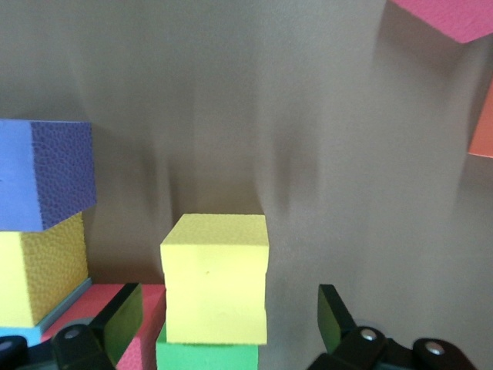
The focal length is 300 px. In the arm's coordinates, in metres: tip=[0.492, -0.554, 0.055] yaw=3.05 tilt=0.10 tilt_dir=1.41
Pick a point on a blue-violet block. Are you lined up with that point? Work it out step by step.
Blue-violet block: at (45, 173)
Where the gripper would land: (230, 301)
Gap right in the image ≈ -0.103 m
Gap up in the image ≈ 0.070 m
Image right, in the arm's axes = (cos(yaw), sin(yaw)) = (cos(3.05), sin(3.05)) = (-0.996, 0.091)
Image up, in the arm's axes = (-sin(yaw), cos(yaw)) = (-0.091, -0.996)
Move = gap right · image right + gap up · image up = -0.103 · (-0.996, 0.091) + 0.070 · (-0.091, -0.996) = (0.096, -0.079) m
New position = tip + move = (0.492, -0.554) + (0.096, -0.079) = (0.588, -0.633) m
Distance to move = √(0.096² + (-0.079)²) = 0.124 m
Lined up (within 0.02 m)? 0.124 ≥ 0.02, so no
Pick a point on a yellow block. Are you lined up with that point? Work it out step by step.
Yellow block: at (215, 278)
Where the gripper would land: (230, 301)
Gap right in the image ≈ -0.007 m
Gap up in the image ≈ 0.014 m
Image right, in the arm's axes = (cos(yaw), sin(yaw)) = (cos(3.05), sin(3.05)) = (-0.996, 0.091)
Image up, in the arm's axes = (-sin(yaw), cos(yaw)) = (-0.091, -0.996)
Move = gap right · image right + gap up · image up = -0.007 · (-0.996, 0.091) + 0.014 · (-0.091, -0.996) = (0.006, -0.015) m
New position = tip + move = (0.492, -0.554) + (0.006, -0.015) = (0.498, -0.569) m
Distance to move = √(0.006² + (-0.015)²) = 0.016 m
Lined up (within 0.02 m)? 0.016 < 0.02, so yes
